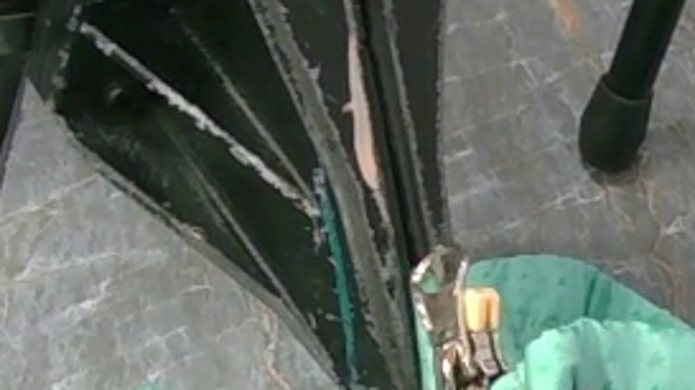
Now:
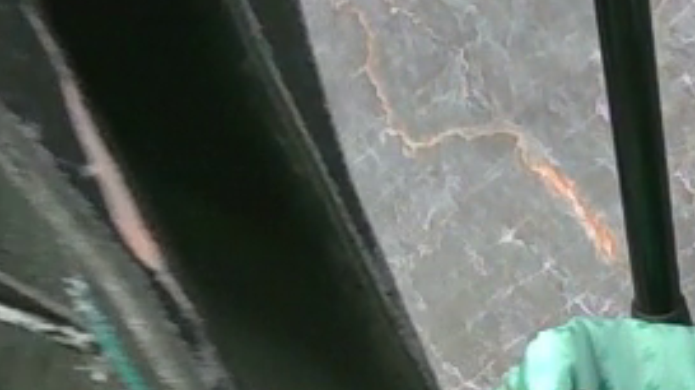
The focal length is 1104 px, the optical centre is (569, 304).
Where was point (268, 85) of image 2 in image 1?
moved
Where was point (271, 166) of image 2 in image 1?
moved
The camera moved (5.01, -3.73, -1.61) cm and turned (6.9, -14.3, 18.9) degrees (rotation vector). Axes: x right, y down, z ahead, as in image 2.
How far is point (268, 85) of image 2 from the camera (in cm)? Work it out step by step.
Match in image 1: it moved, so can't triangulate
Depth ≈ 14.8 cm
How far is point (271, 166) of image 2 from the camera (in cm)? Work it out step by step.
Match in image 1: it moved, so can't triangulate
Depth ≈ 15.1 cm
